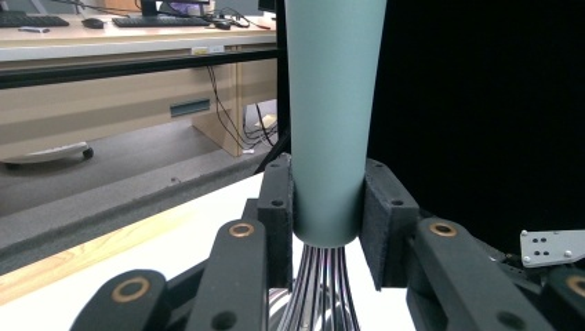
For the spot at pixel (x=193, y=47) versus the pale green handle @ (x=331, y=124), the deeper object is the spot at pixel (x=193, y=47).
The distance separating the spot at pixel (x=193, y=47) and the wooden desk @ (x=104, y=97) is roughly 0.44 metres.
Straight-line distance, the pale green handle @ (x=331, y=124) to the spot at pixel (x=265, y=87): 1.75 metres.
Between the spot at pixel (x=53, y=137) and the spot at pixel (x=454, y=134), the distance is 1.49 metres.
The spot at pixel (x=473, y=21) has a depth from the camera of 0.73 metres.
